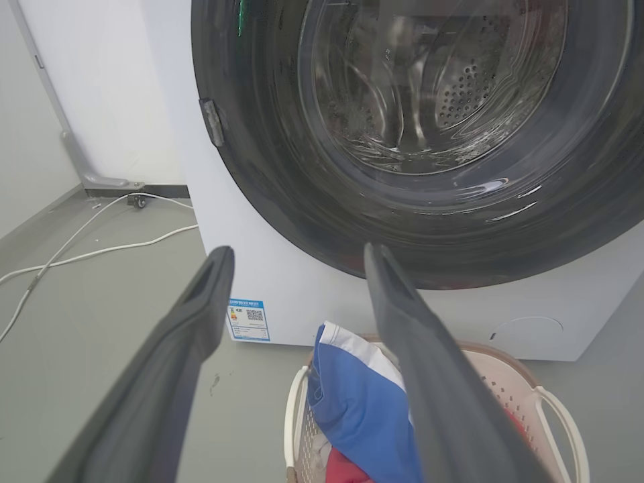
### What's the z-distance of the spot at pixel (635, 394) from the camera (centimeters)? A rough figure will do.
54 cm

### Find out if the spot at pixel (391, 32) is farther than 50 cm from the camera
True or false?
false

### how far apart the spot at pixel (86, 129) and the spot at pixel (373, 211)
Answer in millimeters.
1071 mm

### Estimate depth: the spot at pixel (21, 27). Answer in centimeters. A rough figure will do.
82 cm

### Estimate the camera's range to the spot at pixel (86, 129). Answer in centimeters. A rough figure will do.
101 cm

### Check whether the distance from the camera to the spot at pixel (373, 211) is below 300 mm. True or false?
false

